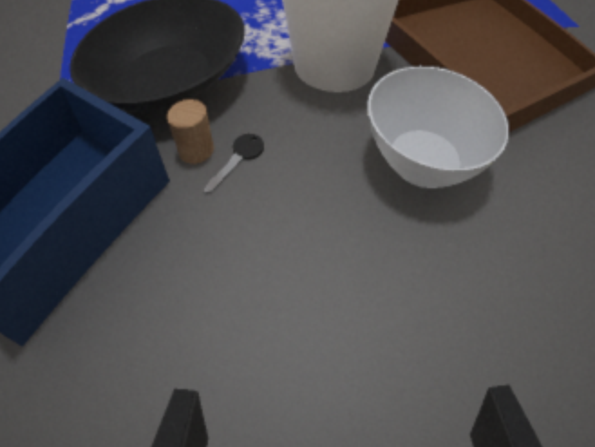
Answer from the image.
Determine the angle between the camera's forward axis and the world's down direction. Approximately 31 degrees.
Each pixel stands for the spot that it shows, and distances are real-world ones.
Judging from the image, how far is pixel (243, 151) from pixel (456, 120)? Approximately 13.9 cm.
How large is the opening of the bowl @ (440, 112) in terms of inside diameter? Approximately 8.1 cm.
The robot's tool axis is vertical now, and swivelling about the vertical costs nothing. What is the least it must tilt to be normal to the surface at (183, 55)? Approximately 1 degree.
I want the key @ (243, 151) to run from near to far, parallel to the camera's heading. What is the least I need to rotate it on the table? Approximately 43 degrees.
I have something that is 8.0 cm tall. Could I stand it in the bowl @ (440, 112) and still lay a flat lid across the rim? No.
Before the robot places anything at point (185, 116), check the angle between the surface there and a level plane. Approximately 2 degrees.
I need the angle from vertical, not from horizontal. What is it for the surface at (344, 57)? Approximately 8 degrees.
